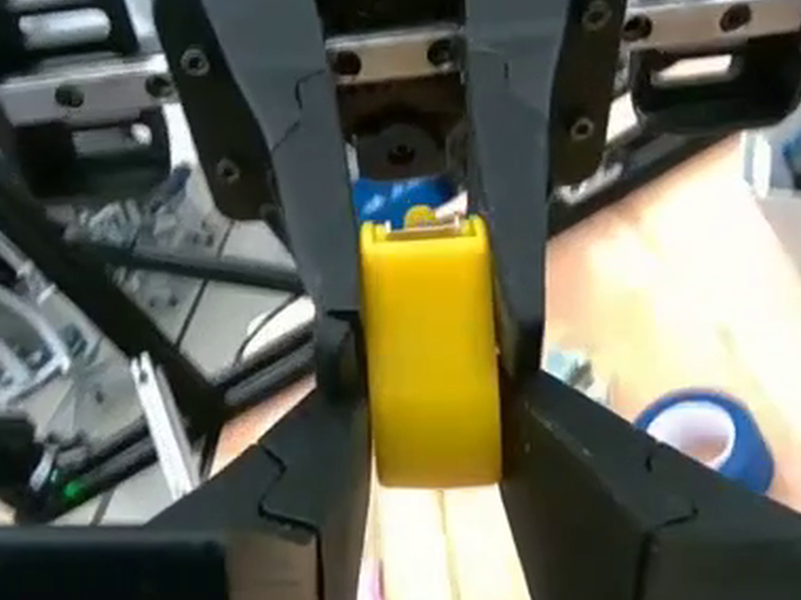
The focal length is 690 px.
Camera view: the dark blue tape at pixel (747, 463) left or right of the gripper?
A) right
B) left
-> A)
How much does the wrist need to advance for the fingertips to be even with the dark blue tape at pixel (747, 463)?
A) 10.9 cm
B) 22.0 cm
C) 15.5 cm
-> C)
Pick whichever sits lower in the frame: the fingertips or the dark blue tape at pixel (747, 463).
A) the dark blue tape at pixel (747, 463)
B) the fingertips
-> A)
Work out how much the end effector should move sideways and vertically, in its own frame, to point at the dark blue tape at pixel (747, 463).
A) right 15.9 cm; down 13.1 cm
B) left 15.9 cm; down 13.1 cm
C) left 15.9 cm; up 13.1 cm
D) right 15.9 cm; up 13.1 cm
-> A)
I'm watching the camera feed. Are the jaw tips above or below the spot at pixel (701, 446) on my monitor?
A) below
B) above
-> B)
